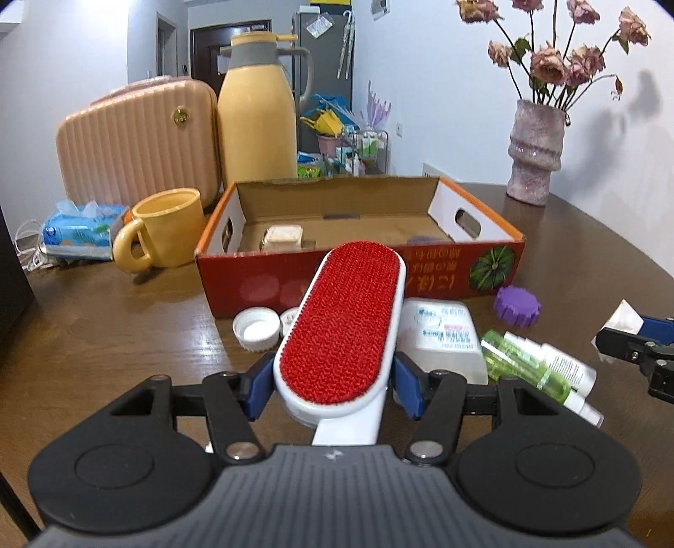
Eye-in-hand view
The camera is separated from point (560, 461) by 45 mm.
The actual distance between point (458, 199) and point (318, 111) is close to 2531 mm.
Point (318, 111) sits 2510 mm from the camera.
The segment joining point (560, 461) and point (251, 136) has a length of 526 mm.
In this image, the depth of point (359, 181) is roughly 459 mm.
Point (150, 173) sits 437 mm from the camera.
